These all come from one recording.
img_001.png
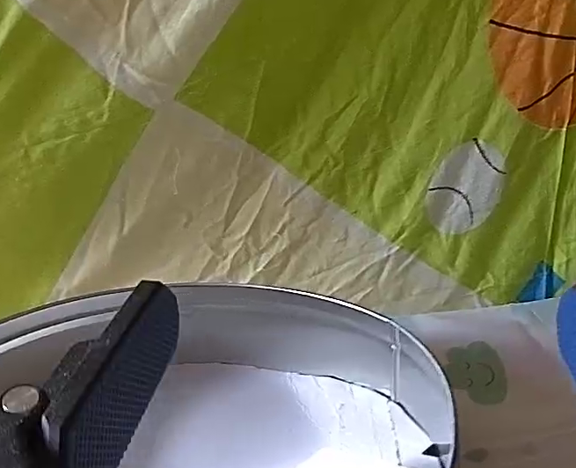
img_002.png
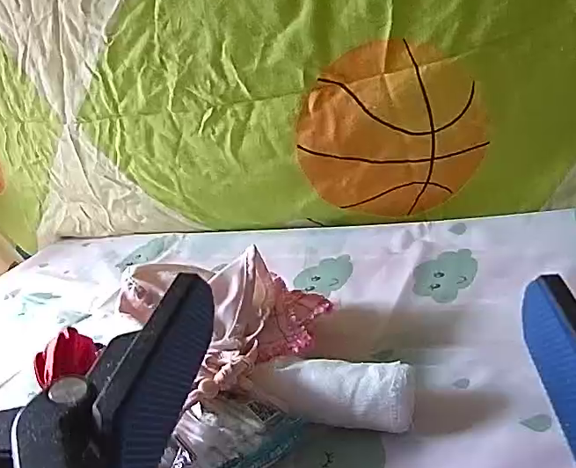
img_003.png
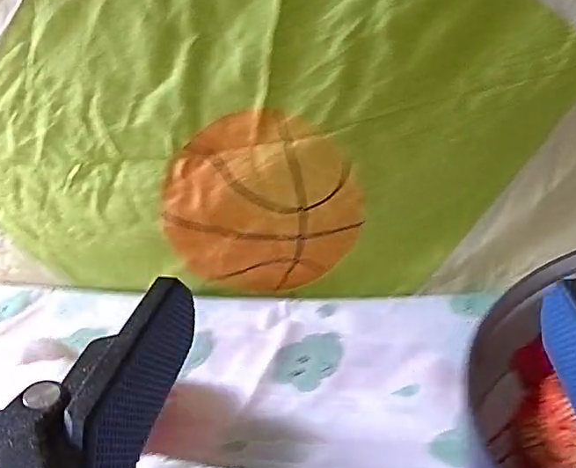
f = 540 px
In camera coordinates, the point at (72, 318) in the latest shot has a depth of 446 mm.
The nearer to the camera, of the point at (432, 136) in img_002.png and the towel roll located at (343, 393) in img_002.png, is the towel roll located at (343, 393) in img_002.png.
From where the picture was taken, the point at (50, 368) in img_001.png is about 317 mm away.
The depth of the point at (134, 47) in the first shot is 336 mm.
